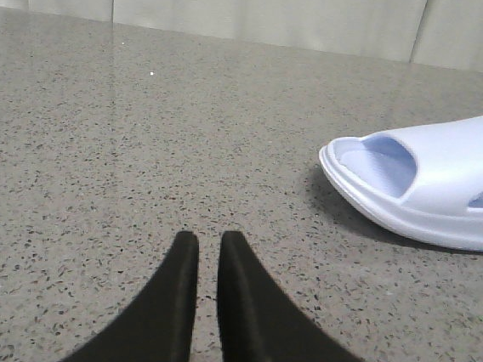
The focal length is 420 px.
**Question:** How far should I advance the hand so its fingertips are level with the slipper @ x=413, y=179 in cm? Just the number.
**Answer:** 12.4

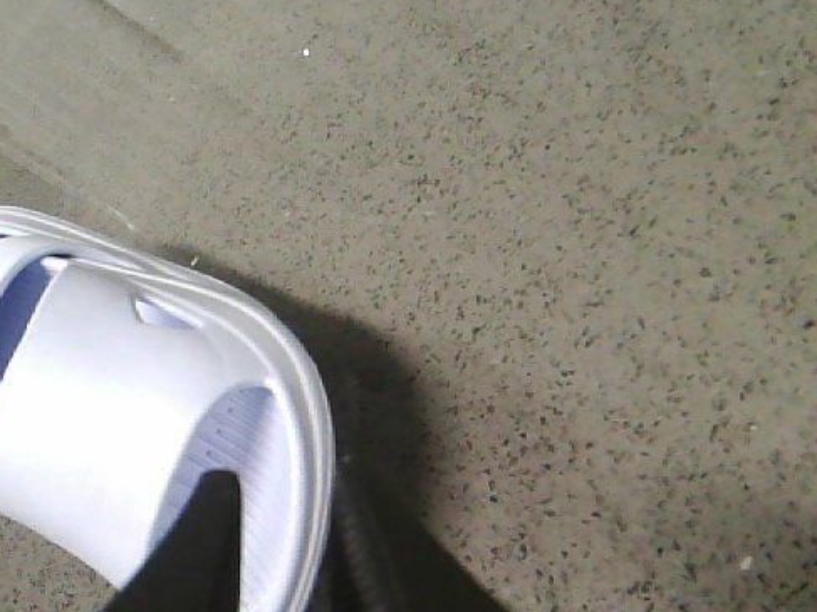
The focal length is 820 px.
**Question:** How far should I advance the hand so its fingertips are level with the slipper @ x=108, y=373 in cm? Just the number.
**Answer:** 13.1

